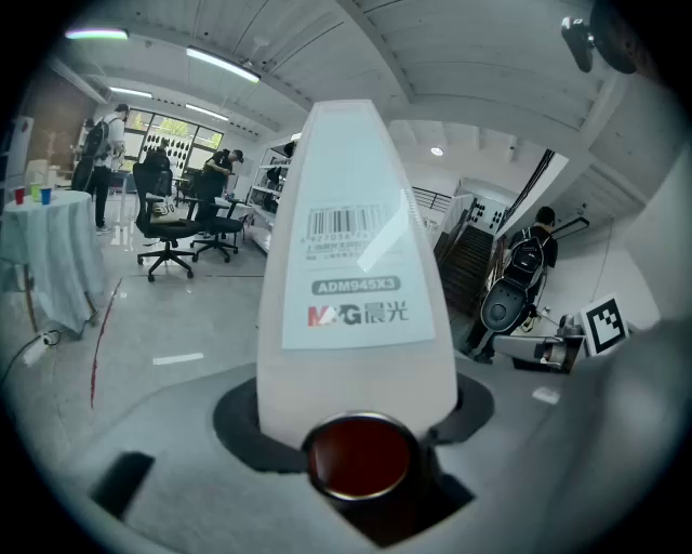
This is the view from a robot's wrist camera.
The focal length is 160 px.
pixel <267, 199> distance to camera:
2.17 metres
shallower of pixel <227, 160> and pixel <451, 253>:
Pixel <227, 160>
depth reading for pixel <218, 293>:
1.22 metres
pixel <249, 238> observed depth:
2.79 metres
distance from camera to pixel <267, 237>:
2.92 metres
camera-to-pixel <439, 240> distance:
2.99 metres
